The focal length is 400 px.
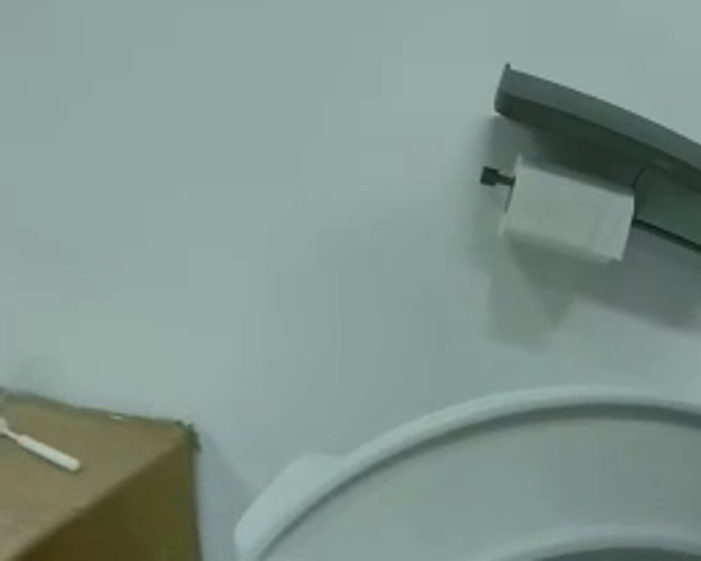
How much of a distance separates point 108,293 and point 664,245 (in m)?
0.620

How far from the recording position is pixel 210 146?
46.1 centimetres

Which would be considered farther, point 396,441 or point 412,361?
point 412,361

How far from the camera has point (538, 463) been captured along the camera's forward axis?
121 millimetres

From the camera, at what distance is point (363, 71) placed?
42.9 cm

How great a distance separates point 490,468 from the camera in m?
0.125

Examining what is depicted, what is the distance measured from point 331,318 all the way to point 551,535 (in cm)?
33.3

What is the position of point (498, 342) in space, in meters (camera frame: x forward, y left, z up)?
(0.397, -0.149, -0.057)

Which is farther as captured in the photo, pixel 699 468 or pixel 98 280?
pixel 98 280

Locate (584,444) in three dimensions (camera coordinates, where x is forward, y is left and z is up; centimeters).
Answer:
(11.8, -8.2, -5.3)

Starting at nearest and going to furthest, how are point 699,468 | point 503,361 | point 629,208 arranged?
point 699,468 < point 629,208 < point 503,361

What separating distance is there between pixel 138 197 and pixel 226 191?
0.112m

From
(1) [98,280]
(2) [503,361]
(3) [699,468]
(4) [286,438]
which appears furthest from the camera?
(1) [98,280]

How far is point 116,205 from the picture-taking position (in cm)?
48.6

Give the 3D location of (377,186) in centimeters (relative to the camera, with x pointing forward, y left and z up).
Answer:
(42.3, -2.5, 9.2)

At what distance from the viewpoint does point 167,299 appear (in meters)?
0.469

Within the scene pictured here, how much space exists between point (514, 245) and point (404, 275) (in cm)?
11.4

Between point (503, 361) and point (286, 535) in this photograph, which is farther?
point (503, 361)

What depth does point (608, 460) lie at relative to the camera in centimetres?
11.5

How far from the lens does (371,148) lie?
42.5 centimetres

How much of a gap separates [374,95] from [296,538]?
1.331 ft

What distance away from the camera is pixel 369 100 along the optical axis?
42.7cm
